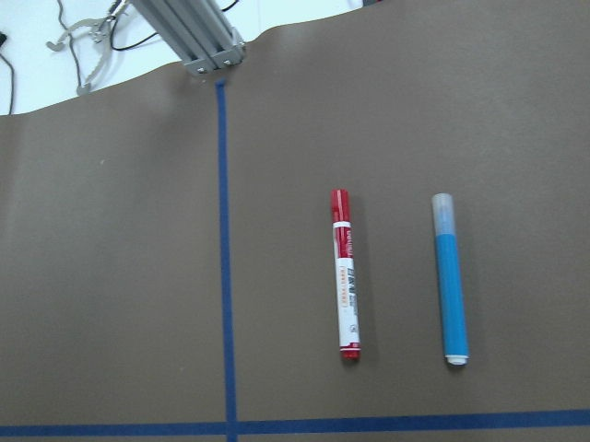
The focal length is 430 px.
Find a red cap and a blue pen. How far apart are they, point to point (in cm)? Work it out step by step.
Red cap: at (341, 212), depth ~ 37.3 cm
Blue pen: at (447, 255), depth ~ 33.4 cm
Difference across the image ~ 8.6 cm
Depth difference = 37.3 - 33.4 = 3.9 cm
Distance = sqrt(difference across the image**2 + depth difference**2) = sqrt(8.6**2 + 3.9**2) = 9.4 cm
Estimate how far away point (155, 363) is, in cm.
40.1
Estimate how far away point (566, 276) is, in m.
0.311
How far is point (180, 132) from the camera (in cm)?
48.2
